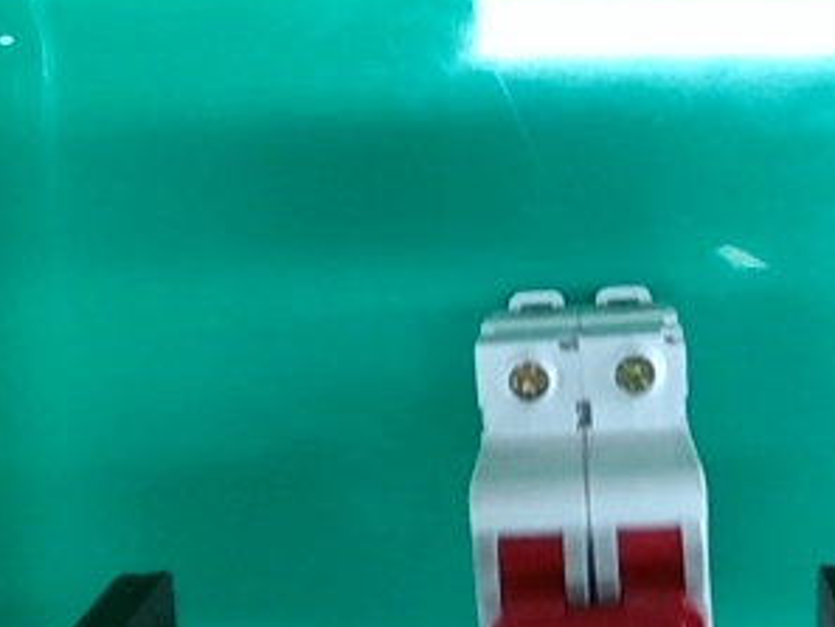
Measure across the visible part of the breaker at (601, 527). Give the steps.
Physical size ≈ 3.5 cm
Edge pixels: (474, 535), (704, 522)
Size in pixels = √((704 − 474)² + (535 − 522)²) = 230 px
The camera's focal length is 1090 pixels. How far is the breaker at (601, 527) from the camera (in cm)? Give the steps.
Distance = focal length × physical size ÷ size in pixels = 1090 × 3.5 ÷ 230 = 16.6 cm
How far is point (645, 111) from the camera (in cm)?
22.1
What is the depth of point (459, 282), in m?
0.22
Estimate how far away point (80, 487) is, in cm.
22.9
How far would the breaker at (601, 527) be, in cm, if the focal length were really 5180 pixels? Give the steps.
Distance = focal length × physical size ÷ size in pixels = 5180 × 3.5 ÷ 230 = 78.8 cm
